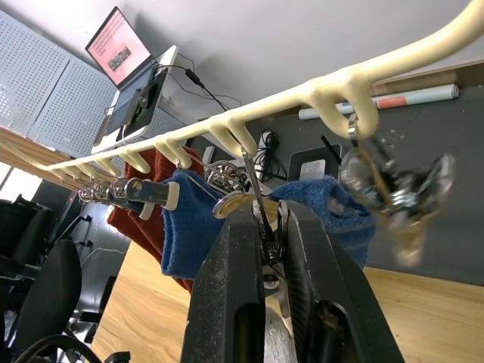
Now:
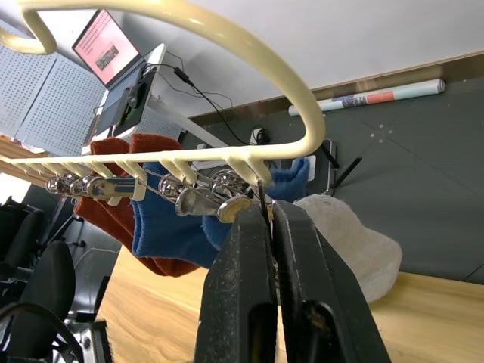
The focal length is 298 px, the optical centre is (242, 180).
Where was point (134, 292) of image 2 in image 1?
[142, 291]
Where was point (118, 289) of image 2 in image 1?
[125, 288]
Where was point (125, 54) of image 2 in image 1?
[138, 56]
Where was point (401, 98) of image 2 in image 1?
[413, 103]
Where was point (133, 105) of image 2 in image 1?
[144, 105]
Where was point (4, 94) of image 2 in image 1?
[19, 93]
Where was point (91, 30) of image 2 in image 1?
[104, 31]
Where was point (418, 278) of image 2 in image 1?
[438, 283]
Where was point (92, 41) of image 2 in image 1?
[105, 43]
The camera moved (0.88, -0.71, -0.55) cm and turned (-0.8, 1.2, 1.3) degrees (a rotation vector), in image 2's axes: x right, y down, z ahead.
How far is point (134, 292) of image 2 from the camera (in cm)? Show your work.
Match in image 1: (142, 291)
Lens distortion: small
Without the rotation = (142, 291) rotated by (0.8, -1.2, -1.3) degrees = (138, 289)
Disparity in x = 138 − 134 = 4 px, too small to triangulate
Depth ≈ 60.0 cm
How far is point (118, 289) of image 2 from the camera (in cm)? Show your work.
Match in image 1: (125, 288)
Lens distortion: small
Without the rotation = (125, 288) rotated by (0.8, -1.2, -1.3) degrees = (121, 287)
Disparity in x = 121 − 118 = 3 px, too small to triangulate
Depth ≈ 64.7 cm
